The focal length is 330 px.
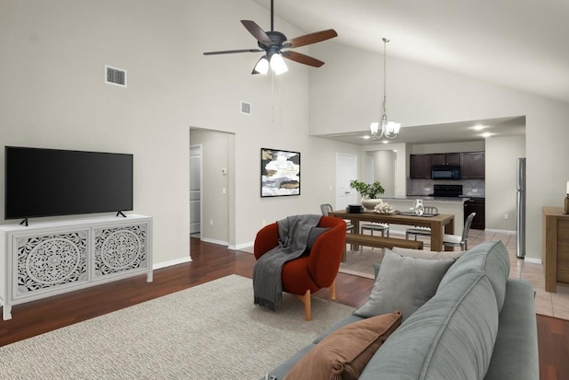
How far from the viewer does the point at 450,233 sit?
18.0ft

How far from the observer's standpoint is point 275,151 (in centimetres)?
681

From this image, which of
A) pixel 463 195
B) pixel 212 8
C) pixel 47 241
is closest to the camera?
pixel 47 241

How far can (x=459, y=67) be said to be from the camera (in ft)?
16.4

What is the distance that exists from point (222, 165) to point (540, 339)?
5188mm

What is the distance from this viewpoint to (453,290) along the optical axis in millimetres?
1027

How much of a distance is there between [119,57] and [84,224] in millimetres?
2244

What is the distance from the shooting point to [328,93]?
24.2 ft

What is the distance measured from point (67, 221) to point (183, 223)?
176 cm

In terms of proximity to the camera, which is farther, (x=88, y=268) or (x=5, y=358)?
(x=88, y=268)

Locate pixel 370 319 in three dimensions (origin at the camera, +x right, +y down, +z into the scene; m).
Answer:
(0.30, 0.45, 1.15)

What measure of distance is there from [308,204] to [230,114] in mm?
3025

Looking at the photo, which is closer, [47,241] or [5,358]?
[5,358]

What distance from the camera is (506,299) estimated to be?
1.40 m

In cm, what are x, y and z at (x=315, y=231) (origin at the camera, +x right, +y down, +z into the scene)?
(32, 43, 350)

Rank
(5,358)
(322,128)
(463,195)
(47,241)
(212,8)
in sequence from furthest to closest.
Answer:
1. (463,195)
2. (322,128)
3. (212,8)
4. (47,241)
5. (5,358)

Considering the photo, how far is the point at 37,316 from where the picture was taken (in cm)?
317

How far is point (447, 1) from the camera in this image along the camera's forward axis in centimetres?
279

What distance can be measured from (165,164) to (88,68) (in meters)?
1.53

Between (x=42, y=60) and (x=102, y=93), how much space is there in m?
0.68

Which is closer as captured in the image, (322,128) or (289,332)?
(289,332)

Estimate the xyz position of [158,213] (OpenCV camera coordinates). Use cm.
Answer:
(-183, 35, 484)

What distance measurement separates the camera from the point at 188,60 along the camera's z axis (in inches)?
202
